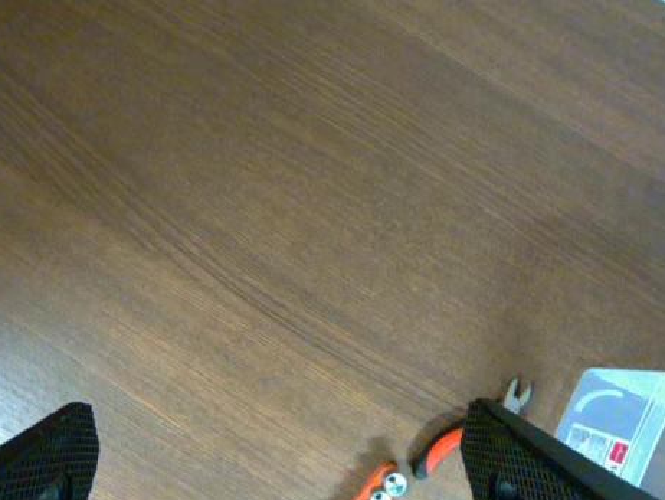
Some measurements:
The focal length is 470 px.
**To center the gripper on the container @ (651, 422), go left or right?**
right

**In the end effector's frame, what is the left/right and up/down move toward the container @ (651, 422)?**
0.216 m right, then 0.133 m down

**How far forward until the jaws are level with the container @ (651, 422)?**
0.132 m

